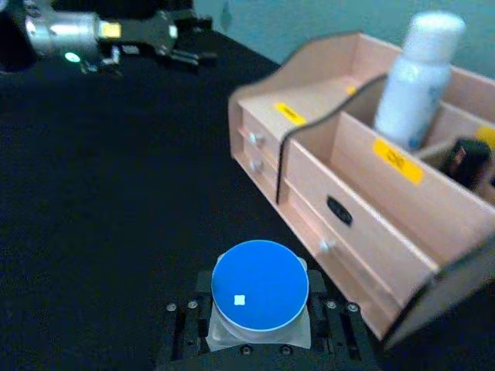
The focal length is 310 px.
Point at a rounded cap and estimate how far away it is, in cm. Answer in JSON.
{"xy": [435, 32], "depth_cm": 21.0}
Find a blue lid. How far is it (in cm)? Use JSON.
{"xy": [260, 284], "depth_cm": 14.2}
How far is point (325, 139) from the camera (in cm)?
30.5
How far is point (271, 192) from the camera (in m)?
0.350
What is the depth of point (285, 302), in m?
0.136
